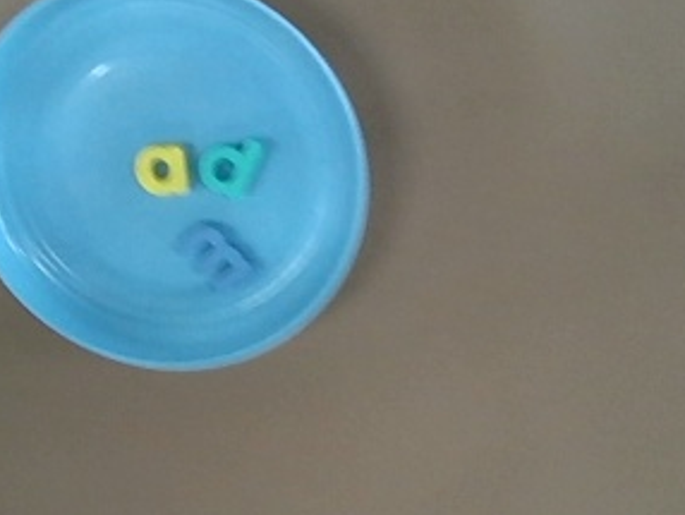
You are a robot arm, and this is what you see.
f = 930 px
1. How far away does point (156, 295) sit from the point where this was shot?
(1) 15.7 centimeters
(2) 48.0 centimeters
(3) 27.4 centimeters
(2)
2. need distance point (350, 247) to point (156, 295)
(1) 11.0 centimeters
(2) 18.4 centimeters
(1)
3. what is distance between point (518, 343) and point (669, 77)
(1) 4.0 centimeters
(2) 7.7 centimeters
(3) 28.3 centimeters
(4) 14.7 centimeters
(4)
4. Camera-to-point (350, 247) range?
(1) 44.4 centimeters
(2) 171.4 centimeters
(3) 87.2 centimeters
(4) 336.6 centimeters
(1)
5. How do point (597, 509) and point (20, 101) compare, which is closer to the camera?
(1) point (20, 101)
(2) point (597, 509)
(1)
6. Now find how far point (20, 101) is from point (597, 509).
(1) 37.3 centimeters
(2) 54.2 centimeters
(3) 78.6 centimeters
(1)
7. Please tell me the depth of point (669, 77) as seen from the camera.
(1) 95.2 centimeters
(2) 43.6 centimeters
(2)
